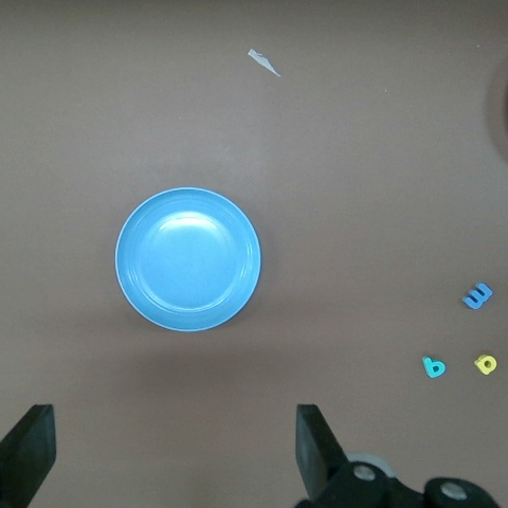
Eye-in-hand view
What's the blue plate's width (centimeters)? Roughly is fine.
The blue plate: about 20 centimeters.
